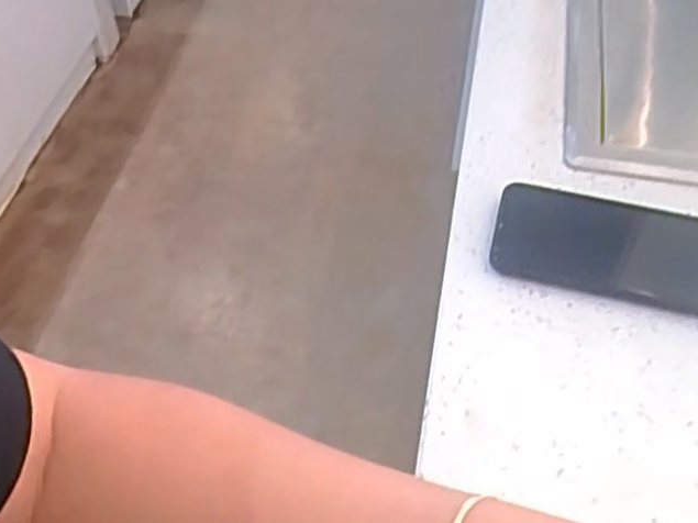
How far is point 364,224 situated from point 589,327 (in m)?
1.053

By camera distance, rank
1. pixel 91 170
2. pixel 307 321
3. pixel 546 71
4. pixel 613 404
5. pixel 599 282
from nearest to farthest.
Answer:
pixel 613 404 < pixel 599 282 < pixel 546 71 < pixel 307 321 < pixel 91 170

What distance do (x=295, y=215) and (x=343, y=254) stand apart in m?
0.154

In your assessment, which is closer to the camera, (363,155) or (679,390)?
(679,390)

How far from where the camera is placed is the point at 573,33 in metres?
0.662

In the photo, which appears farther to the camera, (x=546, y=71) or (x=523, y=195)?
(x=546, y=71)

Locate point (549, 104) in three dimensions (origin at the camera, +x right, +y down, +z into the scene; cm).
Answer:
(15.6, -12.2, 61.1)

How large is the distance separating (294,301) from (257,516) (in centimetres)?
118.0

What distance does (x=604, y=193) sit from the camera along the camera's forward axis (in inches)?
21.57

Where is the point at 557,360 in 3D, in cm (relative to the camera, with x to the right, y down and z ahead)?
(12.5, 5.9, 46.8)

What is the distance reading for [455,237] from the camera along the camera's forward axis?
53.3 centimetres

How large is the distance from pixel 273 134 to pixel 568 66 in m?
1.086

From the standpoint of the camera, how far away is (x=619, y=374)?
463 millimetres

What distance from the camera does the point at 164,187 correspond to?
160.2 centimetres

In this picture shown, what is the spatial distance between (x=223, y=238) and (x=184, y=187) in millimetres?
161

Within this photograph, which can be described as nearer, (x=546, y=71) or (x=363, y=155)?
(x=546, y=71)

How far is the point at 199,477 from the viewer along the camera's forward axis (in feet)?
0.838

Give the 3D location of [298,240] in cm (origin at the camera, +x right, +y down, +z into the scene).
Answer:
(-9.8, -4.2, 152.1)

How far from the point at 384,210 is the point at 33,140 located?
29.02 inches

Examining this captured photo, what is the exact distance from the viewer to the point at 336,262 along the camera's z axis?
146.9 cm

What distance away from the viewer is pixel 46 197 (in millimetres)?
1578

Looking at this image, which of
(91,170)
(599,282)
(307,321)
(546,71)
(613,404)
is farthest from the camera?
(91,170)

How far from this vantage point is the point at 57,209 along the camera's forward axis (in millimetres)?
1570
